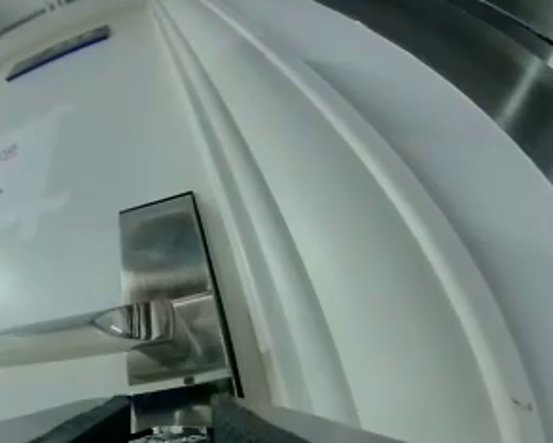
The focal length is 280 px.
Determine whether the surface at <224, 125> is positioned at a distance of less than 15 in from the camera. -> yep
What's the camera depth reading for the surface at <59, 163>? -> 11.0 in
what is distance between the surface at <235, 248> and the surface at <224, 125> -> 4.9 in
Say which is more distant from the camera: the surface at <190, 260> or the surface at <63, 349>. -> the surface at <190, 260>
what's the gap in depth from the surface at <235, 248> to the surface at <264, 10> -> 12.0 in
Range to the surface at <419, 165>? -> 9.6 in
Determine the distance from the surface at <59, 163> to the surface at <190, 260>. -> 9.3 in
